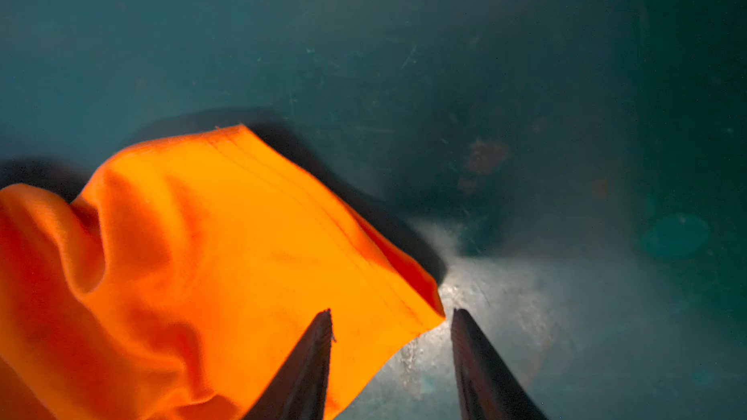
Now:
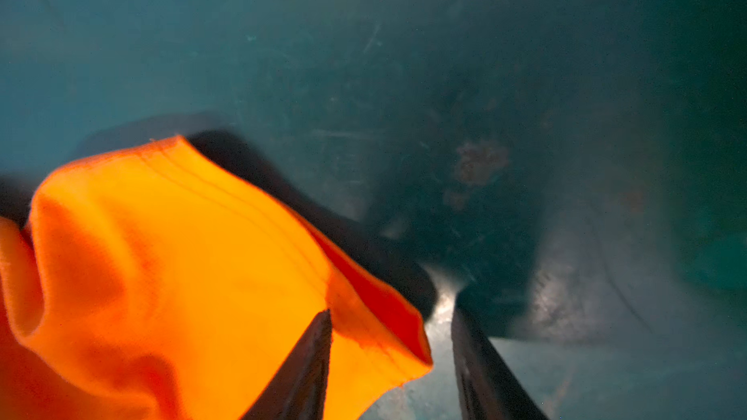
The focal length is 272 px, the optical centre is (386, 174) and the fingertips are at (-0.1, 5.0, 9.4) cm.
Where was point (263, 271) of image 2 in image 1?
[300, 243]
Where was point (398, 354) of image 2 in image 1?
[418, 308]
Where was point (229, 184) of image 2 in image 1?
[283, 167]
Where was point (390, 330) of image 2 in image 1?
[411, 290]
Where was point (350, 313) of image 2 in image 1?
[378, 277]
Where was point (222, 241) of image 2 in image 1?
[267, 216]
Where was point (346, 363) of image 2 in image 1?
[371, 320]
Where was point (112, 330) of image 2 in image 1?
[156, 295]
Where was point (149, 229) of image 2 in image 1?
[202, 205]
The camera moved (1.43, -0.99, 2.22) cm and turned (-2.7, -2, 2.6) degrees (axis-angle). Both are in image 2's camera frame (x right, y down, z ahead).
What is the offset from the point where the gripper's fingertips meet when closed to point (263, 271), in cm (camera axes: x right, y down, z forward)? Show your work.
In image 1: (300, 243)
Lens distortion: small
Without the rotation = (300, 243) rotated by (2.7, 2, -2.6) degrees = (314, 232)
Parallax in x = 314 - 263 = 51 px
Pixels from centre = 314 - 386 = -72 px
Depth = (focal length · move right - pixels from centre · move ahead) / parallax = (272 · 1.43 - (-72) · 2.22) / 51 = (388.96 - (-159.84)) / 51 = 548.8 / 51 = 10.8 cm
Right of the camera ≈ -4.9 cm
Down from the camera ≈ 3.6 cm
Offset = (right, down, depth) - fingertips = (-4.9, 3.6, 10.8) - (-0.1, 5.0, 9.4) = (-4.8, -1.4, 1.4) cm
Would the fingertips close on that exact spot? no
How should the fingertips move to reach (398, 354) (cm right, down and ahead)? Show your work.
In image 1: (418, 308)
Lens distortion: small
Without the rotation = (418, 308) rotated by (2.7, 2, -2.6) degrees = (433, 291)
Parallax in y = 291 - 354 = -63 px
Pixels from centre = 291 - 174 = 117 px
Depth = (focal length · move down - pixels from centre · move ahead) / parallax = (272 · (-0.99) - 117 · 2.22) / (-63) = (-269.28 - 259.74) / (-63) = -529.02 / (-63) = 8.4 cm
Right of the camera ≈ 0.4 cm
Down from the camera ≈ 5.2 cm
Offset = (right, down, depth) - fingertips = (0.4, 5.2, 8.4) - (-0.1, 5.0, 9.4) = (0.5, 0.2, -1.0) cm
Would the fingertips close on that exact spot? yes
